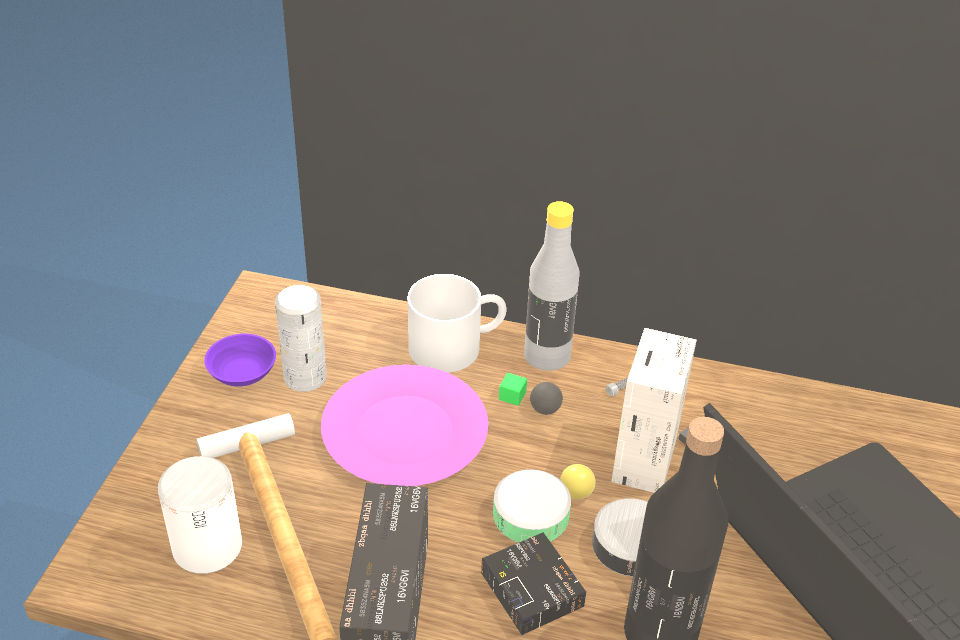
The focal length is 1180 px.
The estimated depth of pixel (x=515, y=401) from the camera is 1.4m.
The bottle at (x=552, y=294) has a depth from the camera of 1.4m.
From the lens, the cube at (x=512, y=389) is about 1.4m away.
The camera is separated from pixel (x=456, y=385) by 1.5m.
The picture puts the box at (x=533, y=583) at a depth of 1.2m.
